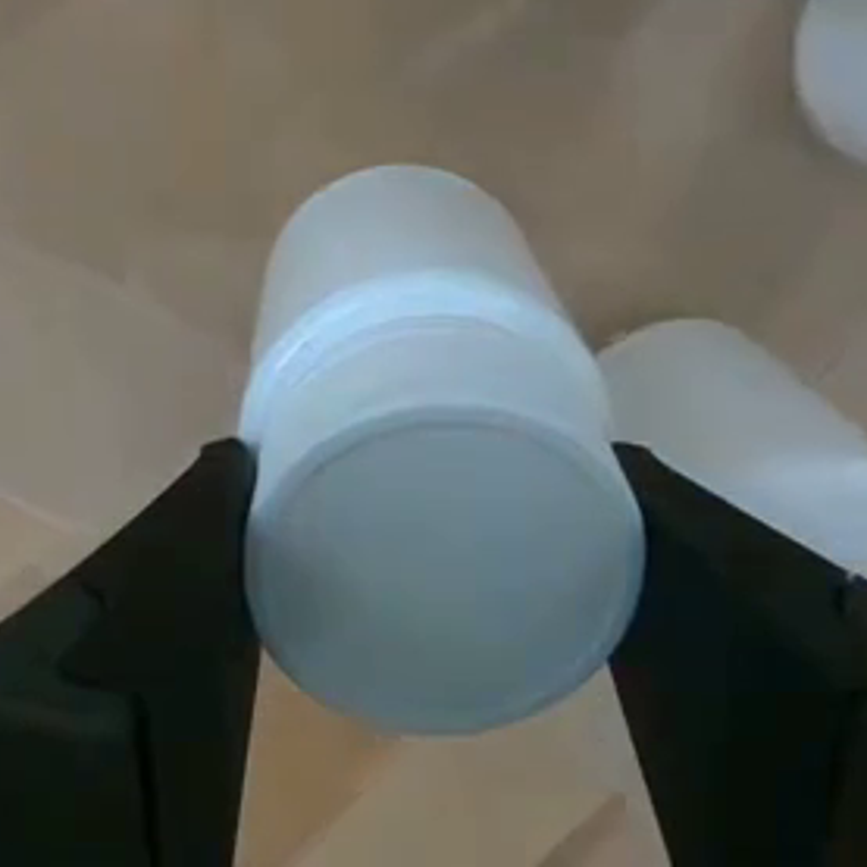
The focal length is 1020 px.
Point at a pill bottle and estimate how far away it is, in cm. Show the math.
Position in the image: (439, 492)
Opposite edges: (259, 457), (609, 443)
Apparent span = √((609 - 259)² + (457 - 443)²) = 350 px
Physical span ≈ 3.2 cm
Depth = focal length · physical span / apparent span = 1020 · 3.2 / 350 = 9.3 cm
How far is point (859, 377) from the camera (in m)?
0.19
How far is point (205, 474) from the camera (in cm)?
9.6
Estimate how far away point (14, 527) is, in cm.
18.8
